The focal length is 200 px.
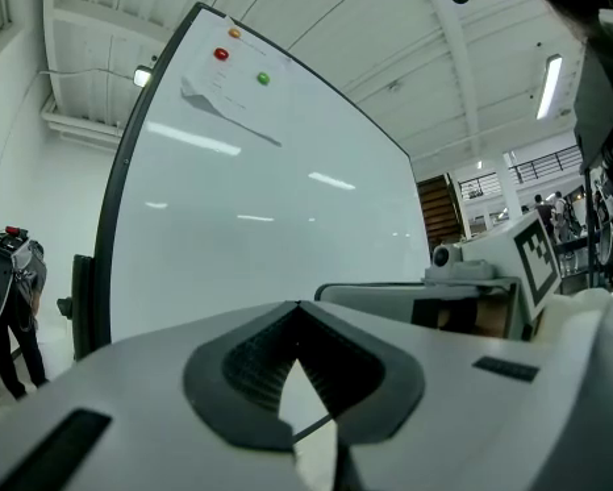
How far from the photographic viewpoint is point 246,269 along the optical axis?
0.274m

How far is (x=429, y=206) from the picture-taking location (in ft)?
14.642

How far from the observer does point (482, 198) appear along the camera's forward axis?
3.614m

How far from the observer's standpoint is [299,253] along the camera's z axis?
0.348 m

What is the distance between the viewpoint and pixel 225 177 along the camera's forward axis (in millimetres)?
259

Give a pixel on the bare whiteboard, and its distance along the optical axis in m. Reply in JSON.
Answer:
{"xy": [270, 203], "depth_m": 0.312}

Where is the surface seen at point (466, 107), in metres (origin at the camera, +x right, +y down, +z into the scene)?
(2.070, -1.636, 1.738)

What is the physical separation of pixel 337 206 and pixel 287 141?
0.181 meters

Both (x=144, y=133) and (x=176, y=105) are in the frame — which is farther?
(x=176, y=105)

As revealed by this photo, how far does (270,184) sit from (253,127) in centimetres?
10.9

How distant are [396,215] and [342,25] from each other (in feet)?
5.253

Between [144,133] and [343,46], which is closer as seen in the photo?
[144,133]

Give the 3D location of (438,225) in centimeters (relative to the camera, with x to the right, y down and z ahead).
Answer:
(333.1, -39.5, 451.0)

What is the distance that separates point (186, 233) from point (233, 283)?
90 millimetres

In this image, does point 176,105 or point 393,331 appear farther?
point 176,105

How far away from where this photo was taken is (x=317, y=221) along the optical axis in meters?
0.390

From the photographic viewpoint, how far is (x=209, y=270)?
0.237m

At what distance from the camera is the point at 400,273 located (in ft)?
2.172
